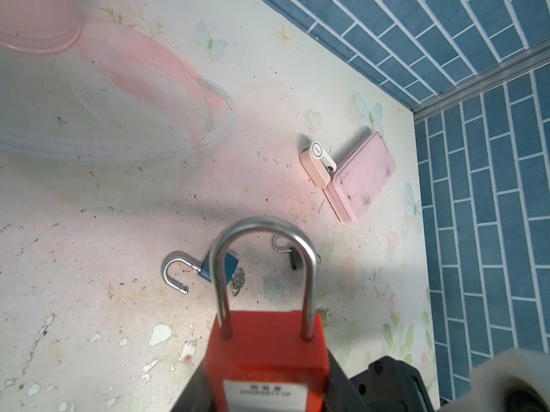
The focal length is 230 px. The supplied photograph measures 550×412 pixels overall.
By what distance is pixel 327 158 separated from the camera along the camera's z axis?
388mm

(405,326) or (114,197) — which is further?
(405,326)

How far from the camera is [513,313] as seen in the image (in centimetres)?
50.5

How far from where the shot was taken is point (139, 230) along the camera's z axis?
9.09 inches

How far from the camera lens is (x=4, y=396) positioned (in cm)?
15.5

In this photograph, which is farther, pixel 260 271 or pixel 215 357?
pixel 260 271

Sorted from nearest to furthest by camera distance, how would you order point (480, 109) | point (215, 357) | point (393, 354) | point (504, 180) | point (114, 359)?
point (215, 357) < point (114, 359) < point (393, 354) < point (504, 180) < point (480, 109)

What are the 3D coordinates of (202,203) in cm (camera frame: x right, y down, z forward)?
(-8.8, -0.1, 27.5)

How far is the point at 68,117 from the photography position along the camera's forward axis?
0.216 metres

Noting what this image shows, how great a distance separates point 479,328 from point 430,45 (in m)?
0.602

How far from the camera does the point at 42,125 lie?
0.666 ft

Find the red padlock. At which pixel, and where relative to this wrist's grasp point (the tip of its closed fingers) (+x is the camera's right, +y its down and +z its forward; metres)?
(265, 353), offset (0.002, -0.015, -0.020)

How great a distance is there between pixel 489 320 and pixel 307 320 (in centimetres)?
69.5

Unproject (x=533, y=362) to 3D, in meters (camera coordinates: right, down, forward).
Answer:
(0.090, 0.051, 0.081)

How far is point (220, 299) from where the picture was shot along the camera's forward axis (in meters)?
0.071

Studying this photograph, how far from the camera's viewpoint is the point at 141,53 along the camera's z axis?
267 millimetres

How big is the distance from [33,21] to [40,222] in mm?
151

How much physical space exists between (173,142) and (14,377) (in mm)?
235
